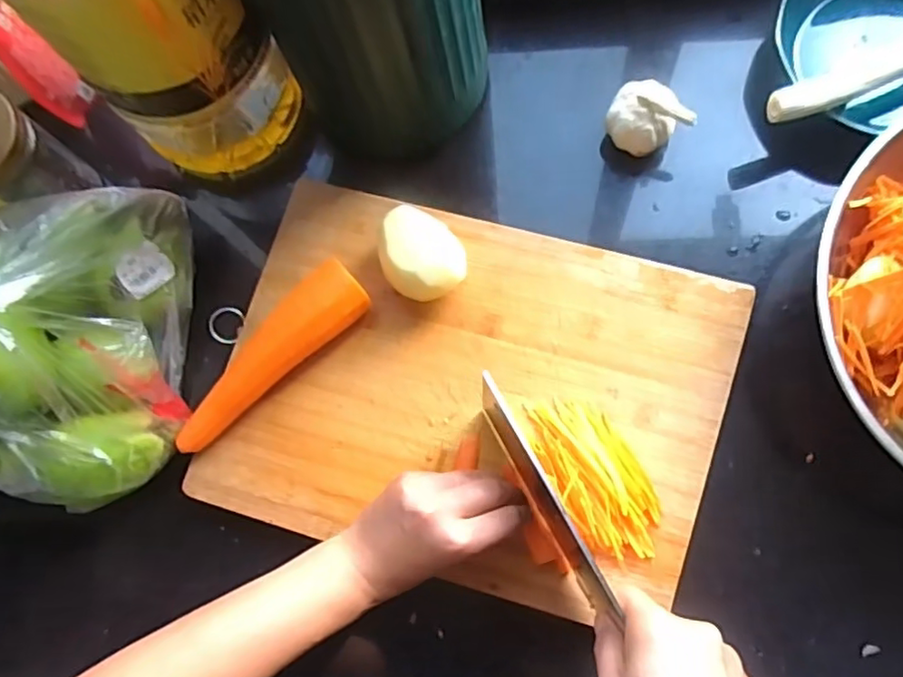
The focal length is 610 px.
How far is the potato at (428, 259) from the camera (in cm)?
46.4
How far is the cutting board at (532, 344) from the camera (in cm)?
46.2
